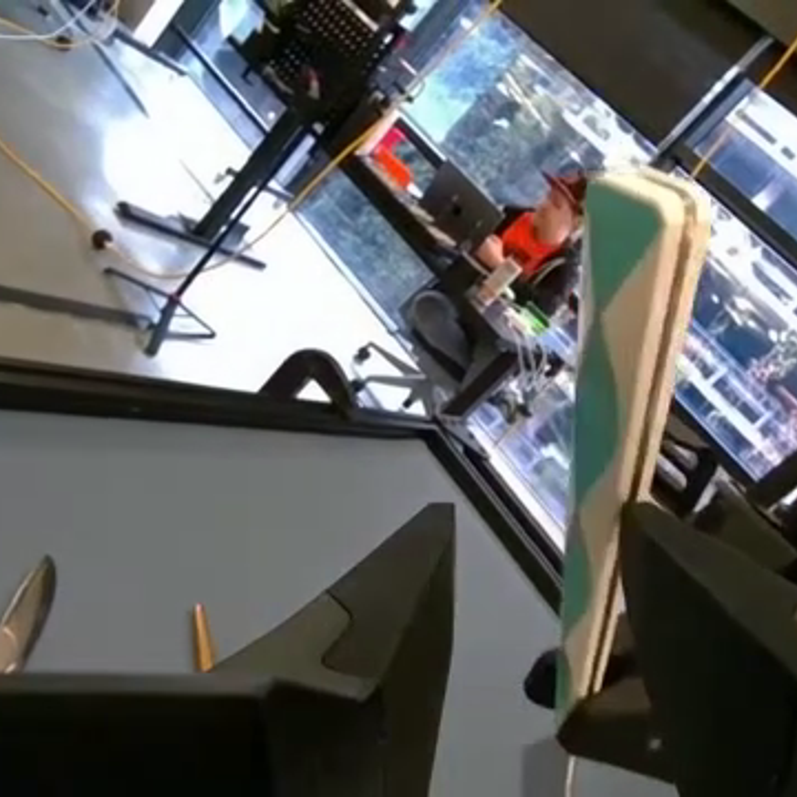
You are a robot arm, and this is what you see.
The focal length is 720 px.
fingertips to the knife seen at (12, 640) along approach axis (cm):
12.6
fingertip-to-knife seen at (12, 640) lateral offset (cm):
left 18.5
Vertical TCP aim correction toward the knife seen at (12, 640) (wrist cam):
down
